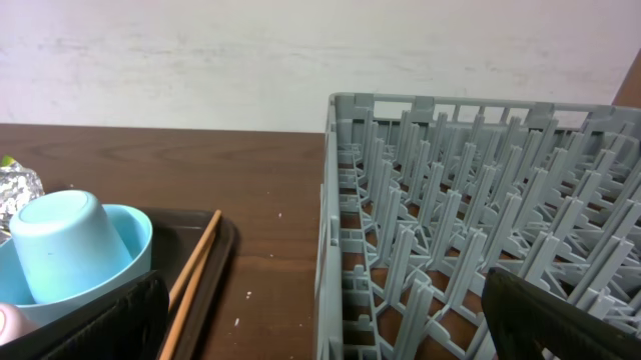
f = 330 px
With 12 o'clock as straight ahead, which is closer to the direction of the foil wrapper near (21, 184) for a viewer in front of the camera looking back at it: 9 o'clock or 3 o'clock? Return JSON. Answer: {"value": "3 o'clock"}
Stitching this image onto the left end of a panorama, would the light-blue bowl near (130, 220) sit nearer the stitch line than the far edge? Return JSON. Answer: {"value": "no"}
